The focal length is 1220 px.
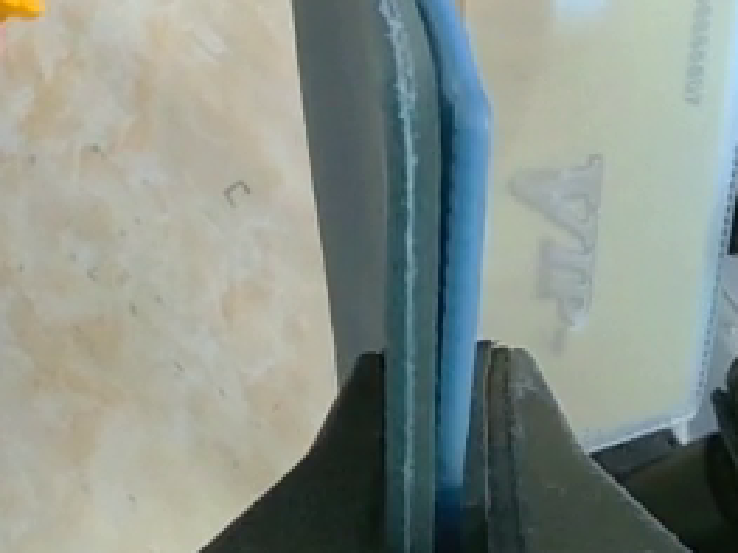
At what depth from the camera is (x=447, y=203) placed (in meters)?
0.103

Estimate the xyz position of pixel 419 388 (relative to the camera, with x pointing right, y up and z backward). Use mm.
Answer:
(4, -9, -103)

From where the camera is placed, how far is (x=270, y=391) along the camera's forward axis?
0.433 meters

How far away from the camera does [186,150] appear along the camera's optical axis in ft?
1.514

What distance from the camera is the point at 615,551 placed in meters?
0.090

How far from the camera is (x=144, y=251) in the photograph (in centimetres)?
41.8

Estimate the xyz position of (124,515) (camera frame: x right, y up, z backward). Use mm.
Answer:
(-70, -68, -359)

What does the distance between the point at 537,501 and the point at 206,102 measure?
0.401 m

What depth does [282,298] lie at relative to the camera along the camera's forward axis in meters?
0.464

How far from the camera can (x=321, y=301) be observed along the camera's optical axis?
483 mm

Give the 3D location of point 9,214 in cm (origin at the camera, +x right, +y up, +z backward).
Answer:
(-11.0, 1.9, -38.0)

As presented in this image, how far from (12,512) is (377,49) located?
0.256 m

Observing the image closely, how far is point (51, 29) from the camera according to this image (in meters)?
0.436

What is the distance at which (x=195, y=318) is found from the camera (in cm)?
42.2

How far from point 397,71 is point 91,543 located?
27.2 centimetres

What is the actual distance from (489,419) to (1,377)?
0.256 m
